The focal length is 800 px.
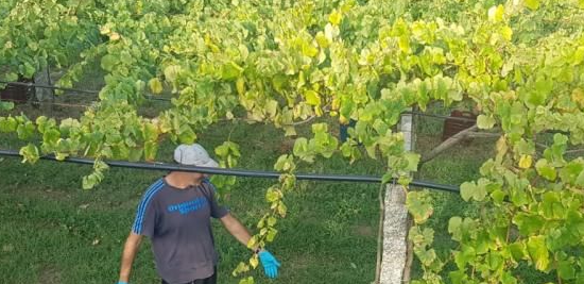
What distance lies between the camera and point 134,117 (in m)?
4.41

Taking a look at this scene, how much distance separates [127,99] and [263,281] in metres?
1.79

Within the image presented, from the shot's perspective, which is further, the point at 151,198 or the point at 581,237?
the point at 151,198

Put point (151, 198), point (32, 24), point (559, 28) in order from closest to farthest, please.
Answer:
point (151, 198) < point (32, 24) < point (559, 28)

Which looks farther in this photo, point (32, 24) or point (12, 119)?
point (32, 24)

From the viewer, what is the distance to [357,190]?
784 centimetres

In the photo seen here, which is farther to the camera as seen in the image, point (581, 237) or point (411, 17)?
point (411, 17)

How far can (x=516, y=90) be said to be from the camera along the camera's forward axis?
393 centimetres

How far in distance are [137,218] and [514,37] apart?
13.3 ft

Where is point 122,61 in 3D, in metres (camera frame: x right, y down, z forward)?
(-1.23, -0.58, 5.86)

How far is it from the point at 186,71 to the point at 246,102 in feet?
1.22

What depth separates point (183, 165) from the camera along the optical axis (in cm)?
426

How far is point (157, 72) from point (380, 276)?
307cm

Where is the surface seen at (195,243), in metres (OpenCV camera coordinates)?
(-0.55, 0.58, 4.56)

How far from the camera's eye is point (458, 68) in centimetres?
430

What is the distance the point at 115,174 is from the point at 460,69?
16.2 ft

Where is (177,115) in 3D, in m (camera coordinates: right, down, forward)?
(-0.62, -0.14, 4.36)

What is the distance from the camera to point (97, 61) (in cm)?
1167

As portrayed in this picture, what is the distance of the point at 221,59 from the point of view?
438cm

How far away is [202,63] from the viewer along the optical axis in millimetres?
4370

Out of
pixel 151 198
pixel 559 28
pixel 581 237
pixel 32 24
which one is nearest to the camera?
pixel 581 237

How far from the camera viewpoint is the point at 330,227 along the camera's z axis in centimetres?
702

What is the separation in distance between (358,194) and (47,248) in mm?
2943
